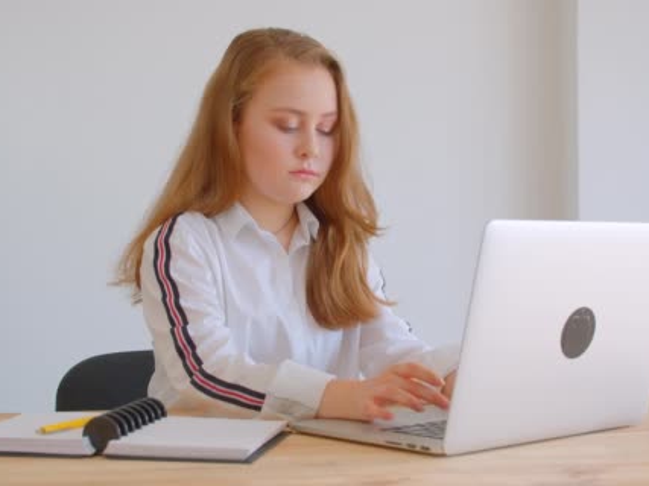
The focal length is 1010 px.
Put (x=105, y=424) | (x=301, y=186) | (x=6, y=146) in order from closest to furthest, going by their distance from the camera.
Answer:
(x=105, y=424), (x=301, y=186), (x=6, y=146)

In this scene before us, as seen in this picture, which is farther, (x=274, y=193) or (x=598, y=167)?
(x=598, y=167)

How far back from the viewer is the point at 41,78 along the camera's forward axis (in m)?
3.03

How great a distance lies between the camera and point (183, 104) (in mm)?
3116

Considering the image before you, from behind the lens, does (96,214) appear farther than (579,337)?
Yes

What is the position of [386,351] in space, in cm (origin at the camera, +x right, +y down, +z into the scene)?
(11, 19, 174)

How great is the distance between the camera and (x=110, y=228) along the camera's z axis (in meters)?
3.08

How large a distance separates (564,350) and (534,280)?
0.11m

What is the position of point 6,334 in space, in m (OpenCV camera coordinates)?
(-0.96, 0.28, 3.03)

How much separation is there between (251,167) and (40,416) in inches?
24.5

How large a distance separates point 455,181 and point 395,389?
7.27ft

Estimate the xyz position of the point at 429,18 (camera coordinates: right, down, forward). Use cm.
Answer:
(34, -73, 329)

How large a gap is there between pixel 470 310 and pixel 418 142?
7.83 ft

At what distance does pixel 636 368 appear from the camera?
1.17m

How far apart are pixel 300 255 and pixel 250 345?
0.20 m

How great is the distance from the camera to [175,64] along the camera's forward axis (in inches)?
122

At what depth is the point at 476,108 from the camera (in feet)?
10.9

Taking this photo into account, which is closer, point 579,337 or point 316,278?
point 579,337

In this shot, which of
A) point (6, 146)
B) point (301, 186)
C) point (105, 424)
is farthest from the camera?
point (6, 146)

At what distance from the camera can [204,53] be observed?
3.13 metres

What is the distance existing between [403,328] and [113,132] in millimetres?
1582

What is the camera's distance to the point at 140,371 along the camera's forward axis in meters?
1.80

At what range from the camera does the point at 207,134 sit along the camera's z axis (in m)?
1.72
